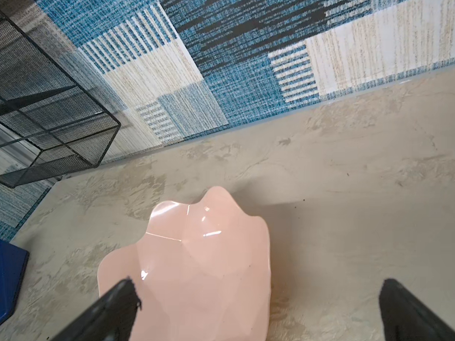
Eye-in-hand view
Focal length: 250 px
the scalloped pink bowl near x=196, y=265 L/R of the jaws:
Left
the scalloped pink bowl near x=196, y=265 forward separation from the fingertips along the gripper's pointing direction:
7.3 inches
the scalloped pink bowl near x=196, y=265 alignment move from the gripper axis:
3.5 inches left, then 7.7 inches down
